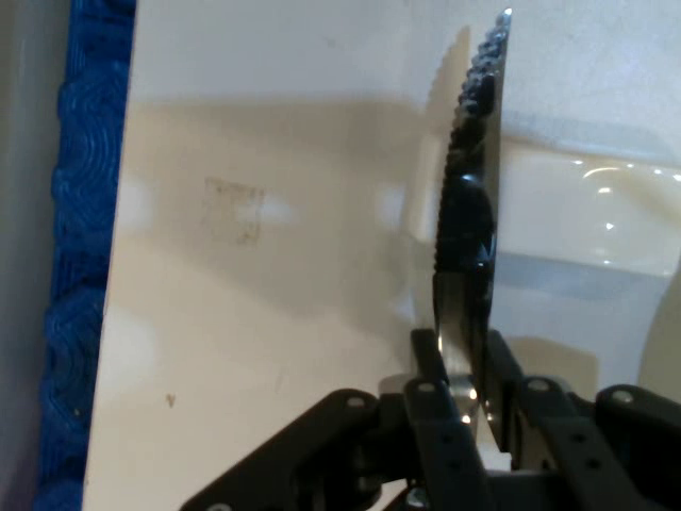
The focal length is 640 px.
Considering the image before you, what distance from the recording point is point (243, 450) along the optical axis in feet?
0.743

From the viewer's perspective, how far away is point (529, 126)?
19.3 cm

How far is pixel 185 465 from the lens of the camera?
23.0cm

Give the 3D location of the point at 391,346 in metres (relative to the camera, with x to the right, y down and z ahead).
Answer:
(0.017, 0.030, 0.213)

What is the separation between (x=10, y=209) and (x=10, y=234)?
0.018m

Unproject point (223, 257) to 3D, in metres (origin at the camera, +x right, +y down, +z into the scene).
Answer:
(-0.038, 0.001, 0.211)

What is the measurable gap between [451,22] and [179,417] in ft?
0.516

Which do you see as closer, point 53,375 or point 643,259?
point 643,259

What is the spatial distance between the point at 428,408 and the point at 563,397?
29 millimetres

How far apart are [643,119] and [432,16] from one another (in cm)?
6.9

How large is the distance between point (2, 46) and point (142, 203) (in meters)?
0.256

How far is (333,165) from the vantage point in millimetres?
201

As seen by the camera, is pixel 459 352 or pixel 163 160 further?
pixel 163 160

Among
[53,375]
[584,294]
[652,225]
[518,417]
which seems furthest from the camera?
[53,375]

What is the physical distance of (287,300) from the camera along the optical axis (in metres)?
0.213

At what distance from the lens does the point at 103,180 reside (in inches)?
16.70

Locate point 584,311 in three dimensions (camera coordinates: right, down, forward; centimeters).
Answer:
(7.7, 1.8, 20.5)

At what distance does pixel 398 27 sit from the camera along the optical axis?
19.0 cm

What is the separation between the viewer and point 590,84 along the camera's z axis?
0.189 m

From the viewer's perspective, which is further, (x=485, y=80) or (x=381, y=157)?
(x=381, y=157)

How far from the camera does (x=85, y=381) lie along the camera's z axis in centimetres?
45.7

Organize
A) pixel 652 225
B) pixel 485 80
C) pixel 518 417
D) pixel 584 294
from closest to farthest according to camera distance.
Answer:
pixel 518 417 → pixel 485 80 → pixel 652 225 → pixel 584 294

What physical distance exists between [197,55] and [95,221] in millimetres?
275
